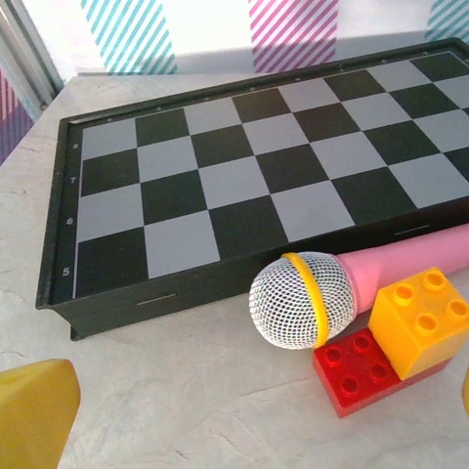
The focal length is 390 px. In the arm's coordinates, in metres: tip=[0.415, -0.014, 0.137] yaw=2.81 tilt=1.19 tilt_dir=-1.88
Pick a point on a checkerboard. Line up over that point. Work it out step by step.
Checkerboard: at (208, 178)
Spot straight below the gripper: (279, 456)
Offset right in the image ≈ -0.043 m
Offset up in the image ≈ 0.164 m
Image right, in the arm's axes = (cos(yaw), sin(yaw)) = (cos(2.81), sin(2.81)) = (-0.946, 0.326)
Image up, in the arm's axes = (-sin(yaw), cos(yaw)) = (-0.326, -0.946)
Move = offset right × image right + offset up × image up = -0.043 × (-0.946, 0.326) + 0.164 × (-0.326, -0.946) = (-0.013, -0.169) m
Goal = tip + move = (0.415, -0.014) + (-0.013, -0.169) = (0.402, -0.183) m
Length of the move = √((-0.013)² + (-0.169)²) = 0.169 m
Already lined up (within 0.02 m)? 0.169 ≥ 0.02, so no
